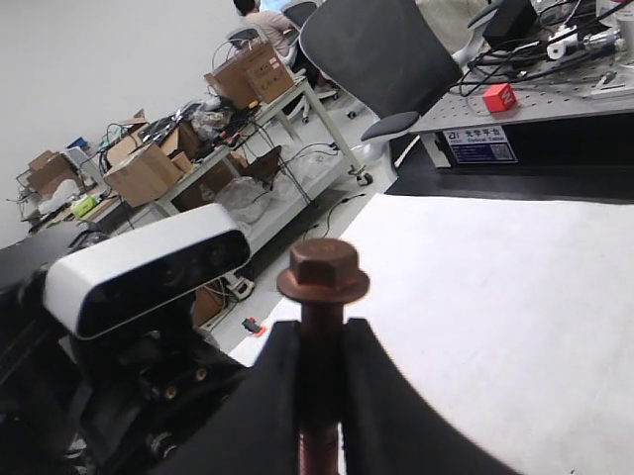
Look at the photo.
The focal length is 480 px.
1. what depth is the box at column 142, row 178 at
About 85.6 inches.
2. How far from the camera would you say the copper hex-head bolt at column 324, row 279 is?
About 3.8 inches.
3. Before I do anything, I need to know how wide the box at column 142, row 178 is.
About 8.3 inches.
